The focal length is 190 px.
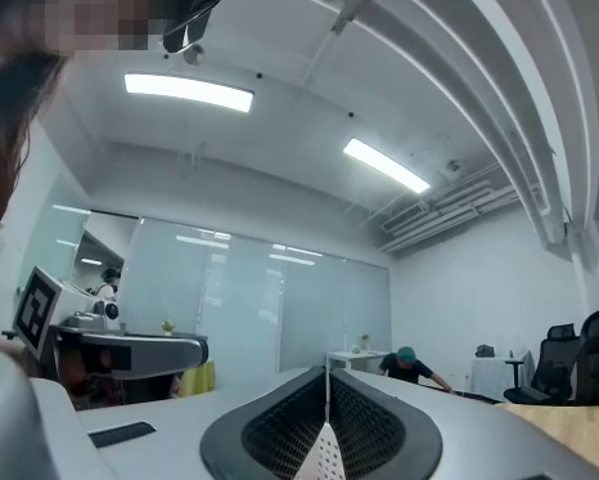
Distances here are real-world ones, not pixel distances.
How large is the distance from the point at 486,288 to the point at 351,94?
9.952 ft

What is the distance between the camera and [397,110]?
184.3 cm

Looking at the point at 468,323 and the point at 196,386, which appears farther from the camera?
the point at 468,323

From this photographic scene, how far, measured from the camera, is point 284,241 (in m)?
3.098

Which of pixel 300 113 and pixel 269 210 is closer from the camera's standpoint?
pixel 300 113

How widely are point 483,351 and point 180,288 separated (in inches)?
154.11

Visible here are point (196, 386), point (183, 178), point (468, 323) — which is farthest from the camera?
point (183, 178)

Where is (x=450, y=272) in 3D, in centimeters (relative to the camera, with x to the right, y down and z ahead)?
(245.4, 45.2, 257.6)

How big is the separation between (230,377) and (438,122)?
4.064 metres

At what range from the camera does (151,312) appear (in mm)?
2109

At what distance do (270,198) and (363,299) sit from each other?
236.7cm

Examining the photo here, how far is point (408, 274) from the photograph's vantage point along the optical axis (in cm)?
337.5

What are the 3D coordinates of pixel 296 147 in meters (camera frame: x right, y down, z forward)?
(-0.066, -1.293, 2.674)

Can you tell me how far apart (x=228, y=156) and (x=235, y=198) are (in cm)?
65.6

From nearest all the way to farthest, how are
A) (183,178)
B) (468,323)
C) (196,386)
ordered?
(196,386)
(468,323)
(183,178)

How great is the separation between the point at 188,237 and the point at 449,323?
4.118 metres

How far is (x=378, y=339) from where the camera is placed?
9.966 ft

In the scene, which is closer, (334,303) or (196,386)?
(196,386)

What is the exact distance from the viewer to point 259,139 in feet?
8.553

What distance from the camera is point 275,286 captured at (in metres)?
2.814

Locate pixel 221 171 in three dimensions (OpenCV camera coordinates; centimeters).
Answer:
(-126.2, -111.5, 311.0)

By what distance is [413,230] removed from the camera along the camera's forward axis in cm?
303.7

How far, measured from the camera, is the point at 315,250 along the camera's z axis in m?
3.238
